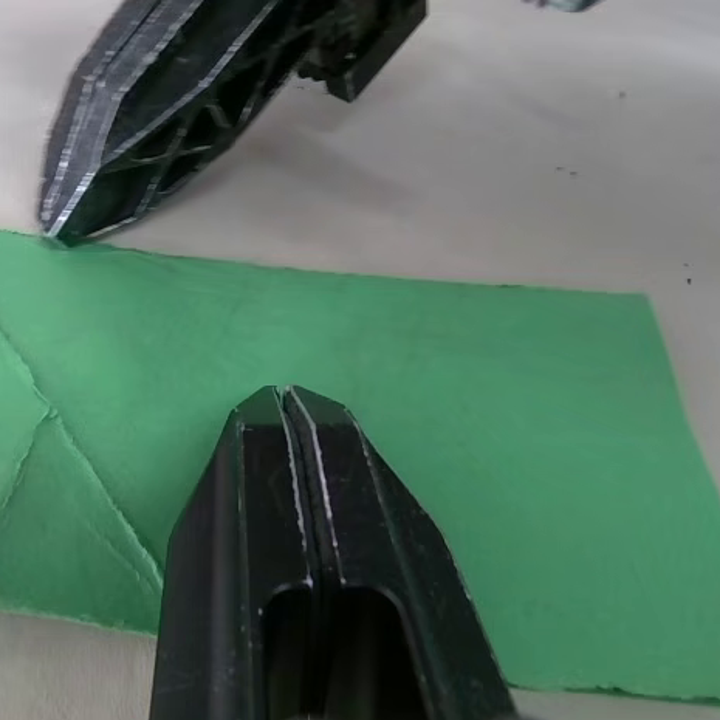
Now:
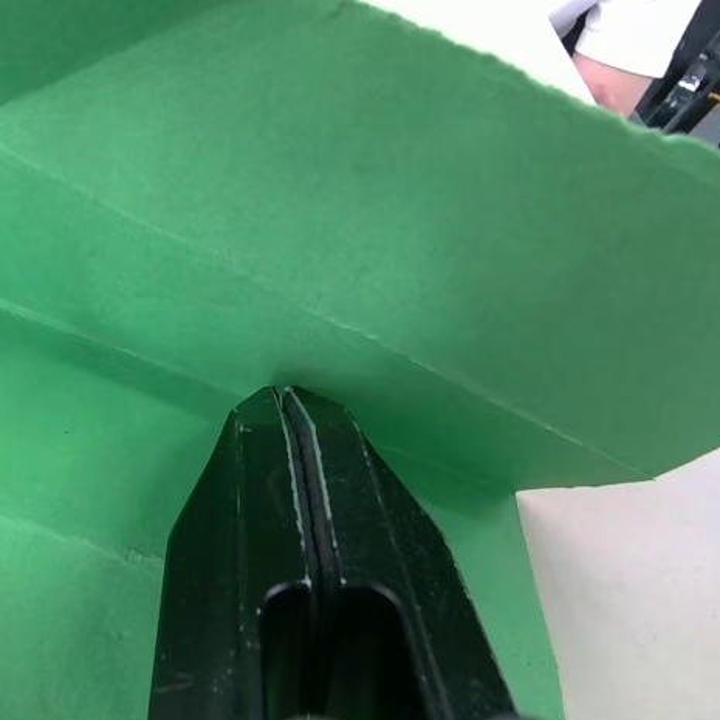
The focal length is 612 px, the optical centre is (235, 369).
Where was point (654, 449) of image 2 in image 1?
out of view
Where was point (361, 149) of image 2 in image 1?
moved
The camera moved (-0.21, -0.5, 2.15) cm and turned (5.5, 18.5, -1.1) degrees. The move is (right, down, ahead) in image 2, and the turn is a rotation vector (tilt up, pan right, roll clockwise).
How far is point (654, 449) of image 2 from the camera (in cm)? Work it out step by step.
Match in image 1: out of view, so can't triangulate
Depth ≈ 8.8 cm
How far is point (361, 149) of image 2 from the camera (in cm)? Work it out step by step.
Match in image 1: it moved, so can't triangulate
Depth ≈ 6.4 cm
